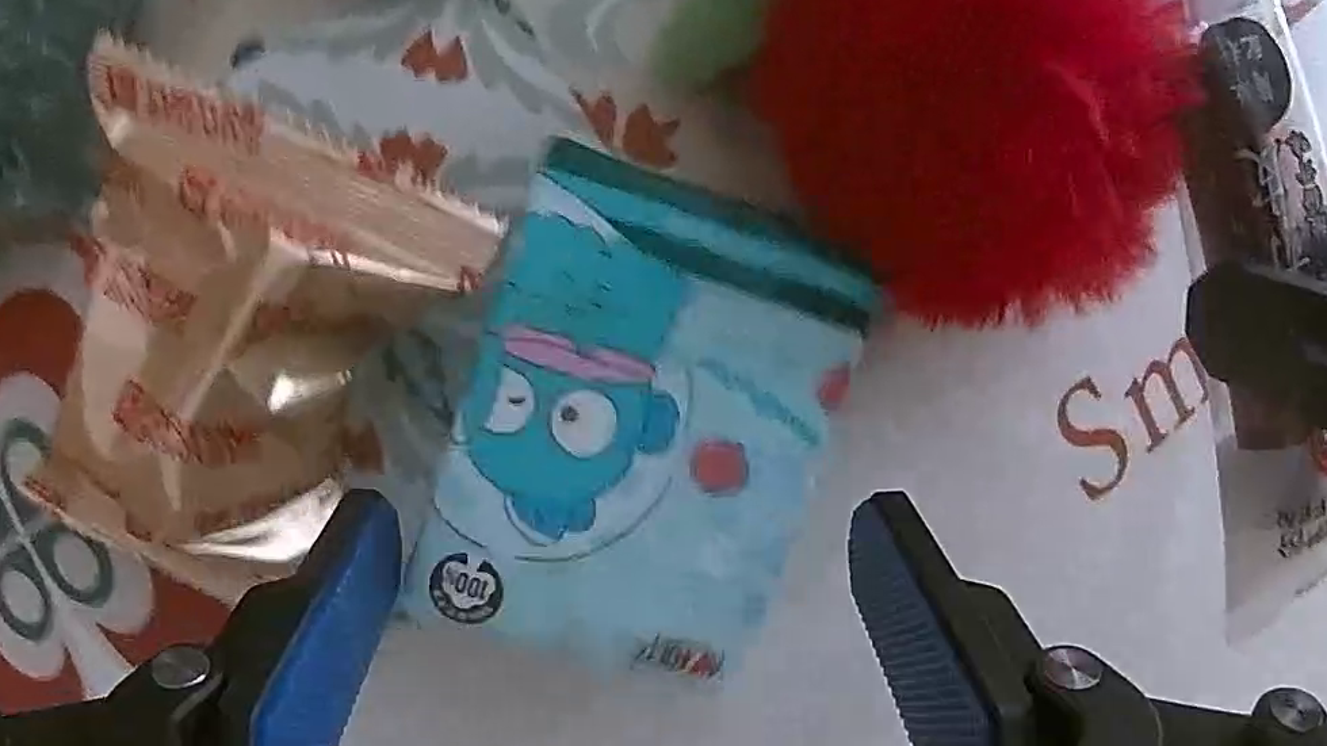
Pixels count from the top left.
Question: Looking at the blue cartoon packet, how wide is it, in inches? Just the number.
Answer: 2.0

